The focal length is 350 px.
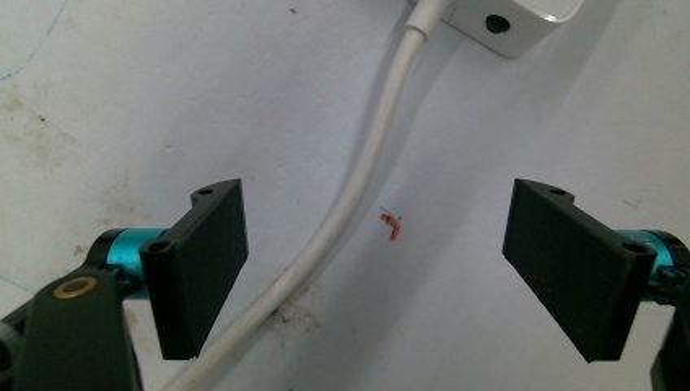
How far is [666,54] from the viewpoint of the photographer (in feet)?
0.486

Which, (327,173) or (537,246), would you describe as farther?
(327,173)

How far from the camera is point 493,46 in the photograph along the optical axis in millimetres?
140

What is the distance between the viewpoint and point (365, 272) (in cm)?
14.1

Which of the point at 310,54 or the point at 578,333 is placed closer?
the point at 578,333

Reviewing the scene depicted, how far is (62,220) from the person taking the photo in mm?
135

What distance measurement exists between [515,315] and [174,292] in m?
0.132

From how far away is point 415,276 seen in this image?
5.60 inches

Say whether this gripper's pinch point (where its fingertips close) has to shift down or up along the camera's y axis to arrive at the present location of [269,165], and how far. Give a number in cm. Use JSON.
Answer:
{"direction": "up", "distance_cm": 1.9}

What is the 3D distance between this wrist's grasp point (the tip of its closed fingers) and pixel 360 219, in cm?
2.8

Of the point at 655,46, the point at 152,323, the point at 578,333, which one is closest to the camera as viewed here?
the point at 578,333

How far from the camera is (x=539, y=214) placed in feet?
0.299

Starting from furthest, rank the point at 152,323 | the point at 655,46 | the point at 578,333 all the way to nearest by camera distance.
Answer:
the point at 655,46 → the point at 152,323 → the point at 578,333

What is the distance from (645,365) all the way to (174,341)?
0.183 meters

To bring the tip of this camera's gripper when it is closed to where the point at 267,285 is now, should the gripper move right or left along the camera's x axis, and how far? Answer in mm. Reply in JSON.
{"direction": "left", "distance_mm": 40}

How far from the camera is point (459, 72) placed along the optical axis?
143 millimetres

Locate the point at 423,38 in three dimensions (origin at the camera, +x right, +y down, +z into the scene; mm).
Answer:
(28, -57, 127)

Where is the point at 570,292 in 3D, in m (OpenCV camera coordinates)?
(0.051, 0.022, 0.079)

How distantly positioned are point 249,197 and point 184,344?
74mm

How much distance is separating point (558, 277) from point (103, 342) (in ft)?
0.301

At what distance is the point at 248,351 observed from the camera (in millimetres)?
138

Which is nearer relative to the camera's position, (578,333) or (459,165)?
(578,333)

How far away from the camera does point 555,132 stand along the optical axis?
145mm

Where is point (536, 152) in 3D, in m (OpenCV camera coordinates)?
(0.079, -0.018, 0.145)

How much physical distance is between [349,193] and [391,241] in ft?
0.086

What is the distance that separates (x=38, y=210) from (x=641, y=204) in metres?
0.243

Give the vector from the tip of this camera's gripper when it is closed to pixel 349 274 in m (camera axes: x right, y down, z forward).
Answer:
(-0.008, 0.024, 0.027)
